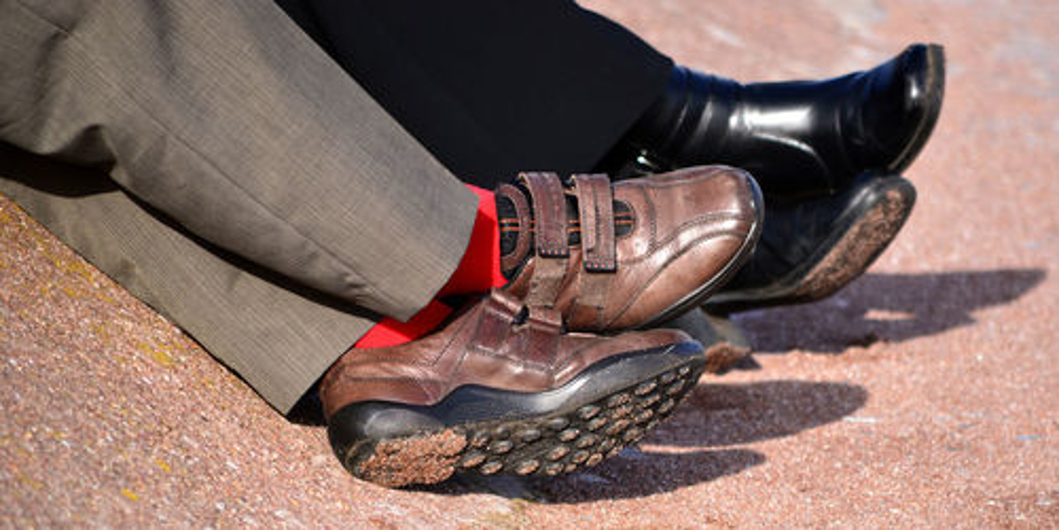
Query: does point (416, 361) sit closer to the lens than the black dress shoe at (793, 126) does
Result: yes
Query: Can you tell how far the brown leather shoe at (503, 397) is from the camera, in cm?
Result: 103.3 cm
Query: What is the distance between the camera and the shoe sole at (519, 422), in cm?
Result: 102.4 cm
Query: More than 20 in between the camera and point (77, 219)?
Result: yes
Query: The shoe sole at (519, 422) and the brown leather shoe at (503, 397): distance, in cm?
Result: 2.2 cm
